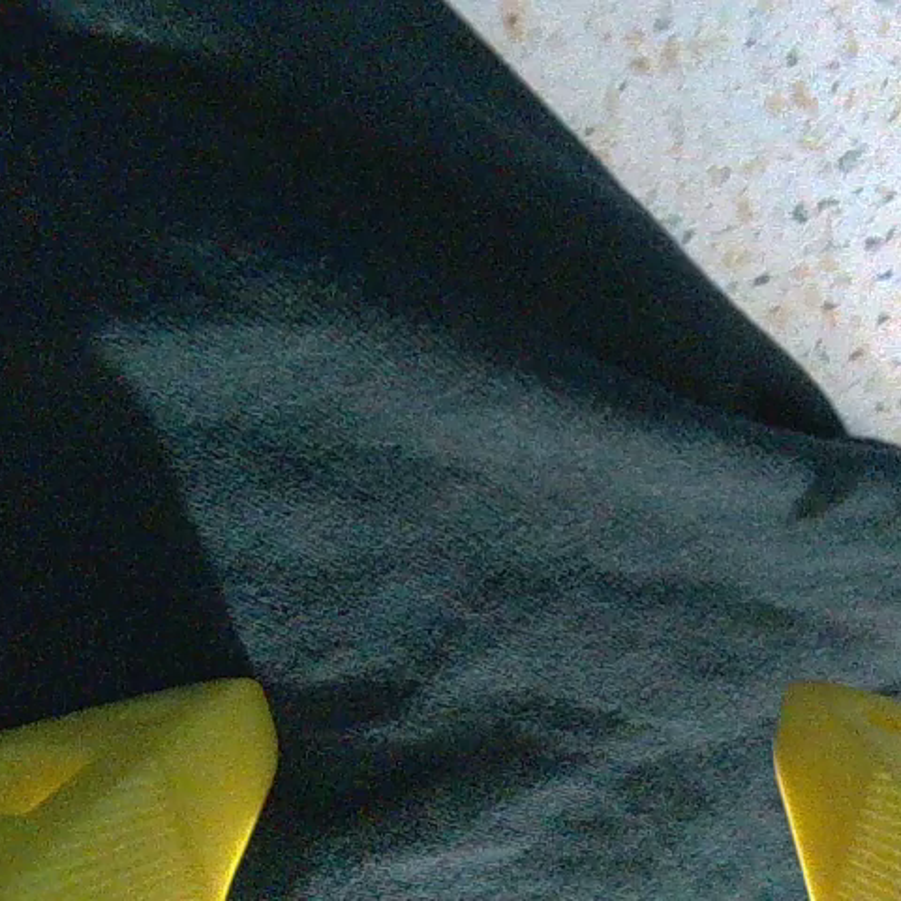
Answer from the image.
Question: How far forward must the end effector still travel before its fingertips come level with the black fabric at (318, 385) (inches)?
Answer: The black fabric at (318, 385): 0.4 in.

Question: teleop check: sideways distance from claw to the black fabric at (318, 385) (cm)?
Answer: 2.3 cm left.

